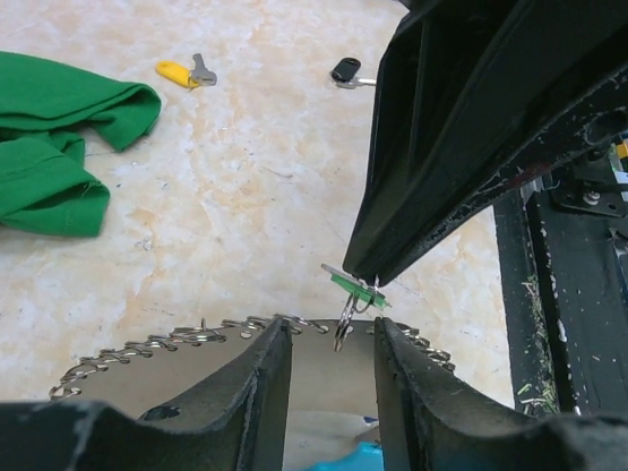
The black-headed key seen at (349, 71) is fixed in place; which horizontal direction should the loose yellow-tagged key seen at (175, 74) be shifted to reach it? right
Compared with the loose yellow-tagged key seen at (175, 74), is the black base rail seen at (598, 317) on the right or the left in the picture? right
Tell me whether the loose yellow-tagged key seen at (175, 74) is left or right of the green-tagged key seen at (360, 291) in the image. left
